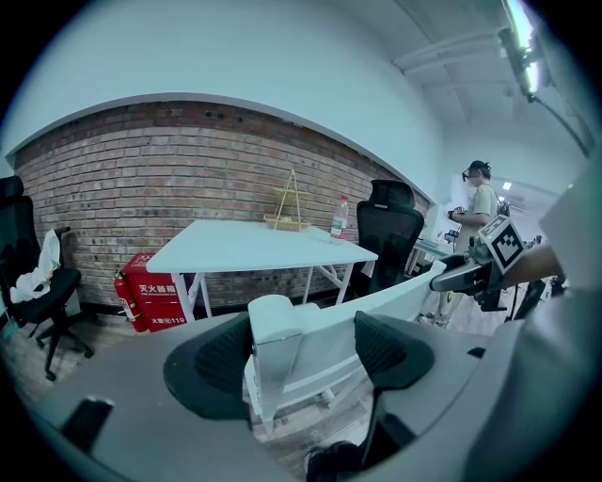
Prompt: What's the as-the-crow-flies distance from pixel <348, 137> to pixel <407, 226> in millimetres?
Response: 714 millimeters

Prompt: Do you have the tabletop in sight?
Response: yes

Prompt: Please tell me the depth of the bottle as seen from the camera. Use millimetres.
Response: 605 millimeters

Prompt: What is the depth value of the brick wall @ <188, 160> in millimetres?
Response: 597 millimeters

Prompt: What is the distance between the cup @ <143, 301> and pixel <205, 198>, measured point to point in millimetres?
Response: cup not visible

